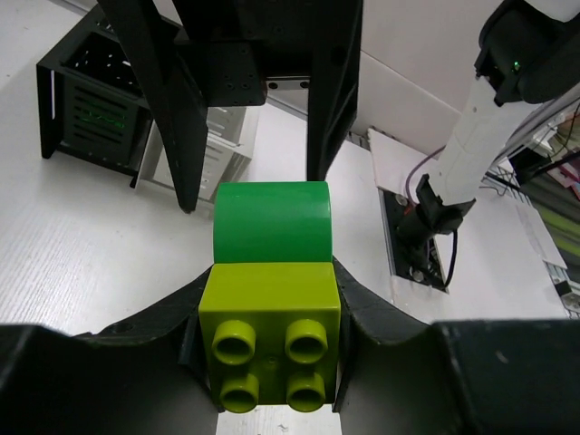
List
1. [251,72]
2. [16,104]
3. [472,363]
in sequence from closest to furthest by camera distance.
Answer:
[472,363] < [251,72] < [16,104]

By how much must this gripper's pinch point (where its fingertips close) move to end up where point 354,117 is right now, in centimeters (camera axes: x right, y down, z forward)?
(4.3, -7.9, 6.3)

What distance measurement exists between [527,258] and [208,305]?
970 millimetres

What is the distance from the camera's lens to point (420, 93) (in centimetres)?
77.5

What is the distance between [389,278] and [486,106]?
0.297m

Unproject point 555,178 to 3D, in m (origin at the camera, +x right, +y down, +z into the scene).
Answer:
(2.909, -0.491, 3.875)

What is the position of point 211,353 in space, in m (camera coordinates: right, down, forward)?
(-0.020, 0.033, 0.089)

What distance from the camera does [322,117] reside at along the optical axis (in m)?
0.171

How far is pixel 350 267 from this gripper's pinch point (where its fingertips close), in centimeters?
42.1

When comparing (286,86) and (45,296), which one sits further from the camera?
(45,296)

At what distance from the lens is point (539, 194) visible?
326.2 cm

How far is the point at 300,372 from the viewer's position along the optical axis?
90mm

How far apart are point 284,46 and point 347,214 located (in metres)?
0.451

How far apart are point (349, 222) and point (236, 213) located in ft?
1.749

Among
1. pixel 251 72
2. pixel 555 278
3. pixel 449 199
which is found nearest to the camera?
pixel 251 72

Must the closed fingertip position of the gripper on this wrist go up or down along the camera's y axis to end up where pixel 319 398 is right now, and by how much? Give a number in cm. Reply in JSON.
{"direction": "down", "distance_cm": 2.8}

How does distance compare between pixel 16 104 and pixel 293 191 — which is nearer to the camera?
pixel 293 191

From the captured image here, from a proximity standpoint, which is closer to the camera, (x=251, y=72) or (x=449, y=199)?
(x=251, y=72)

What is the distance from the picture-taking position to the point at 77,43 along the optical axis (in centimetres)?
36.2

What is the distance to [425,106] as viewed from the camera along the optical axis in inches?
31.40

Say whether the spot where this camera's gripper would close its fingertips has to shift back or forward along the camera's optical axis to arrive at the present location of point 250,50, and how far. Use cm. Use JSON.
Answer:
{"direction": "forward", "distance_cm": 4.1}

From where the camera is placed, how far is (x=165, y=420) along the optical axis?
0.224 ft

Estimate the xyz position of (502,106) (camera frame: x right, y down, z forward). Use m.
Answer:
(0.228, -0.126, 0.381)

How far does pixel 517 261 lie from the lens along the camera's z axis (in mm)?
817

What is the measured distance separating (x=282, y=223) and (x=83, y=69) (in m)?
0.411

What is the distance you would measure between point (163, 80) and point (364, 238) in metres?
0.485

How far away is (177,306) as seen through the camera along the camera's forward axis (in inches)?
3.51
